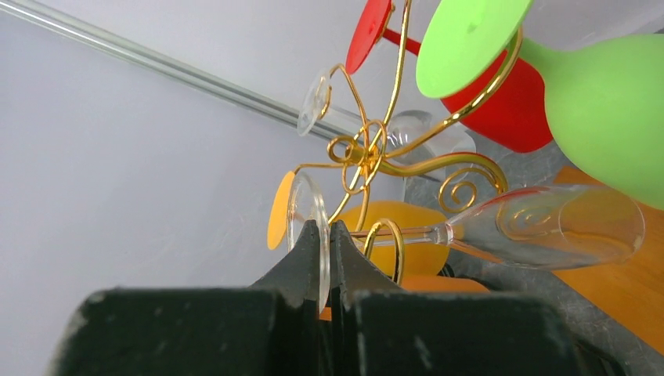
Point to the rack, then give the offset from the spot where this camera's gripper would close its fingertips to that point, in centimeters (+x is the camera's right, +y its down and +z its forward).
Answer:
[364, 149], offset (2.6, -4.5, 8.9)

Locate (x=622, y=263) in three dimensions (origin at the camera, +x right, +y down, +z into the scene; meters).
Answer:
(0.291, 0.074, 0.334)

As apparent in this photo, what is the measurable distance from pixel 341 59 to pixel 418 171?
1.338ft

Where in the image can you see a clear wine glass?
(548,227)

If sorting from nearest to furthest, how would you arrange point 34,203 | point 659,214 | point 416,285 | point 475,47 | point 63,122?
point 475,47 → point 416,285 → point 659,214 → point 34,203 → point 63,122

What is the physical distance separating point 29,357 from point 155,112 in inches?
17.80

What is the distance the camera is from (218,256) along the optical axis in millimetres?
658

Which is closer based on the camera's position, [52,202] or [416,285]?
[416,285]

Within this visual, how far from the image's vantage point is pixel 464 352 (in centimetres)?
3.1

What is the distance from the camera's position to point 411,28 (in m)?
0.505

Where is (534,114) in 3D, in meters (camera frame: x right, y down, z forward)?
(0.156, -0.057, 0.257)

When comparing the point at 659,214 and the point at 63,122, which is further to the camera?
the point at 63,122

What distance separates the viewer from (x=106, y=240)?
0.588 m

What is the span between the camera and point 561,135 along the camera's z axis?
0.559ft

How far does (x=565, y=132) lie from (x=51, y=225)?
71.0 centimetres

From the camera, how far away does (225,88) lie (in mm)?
718

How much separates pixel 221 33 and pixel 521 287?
0.625 metres

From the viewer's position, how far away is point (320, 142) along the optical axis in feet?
2.647

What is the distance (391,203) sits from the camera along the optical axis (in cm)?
34.7
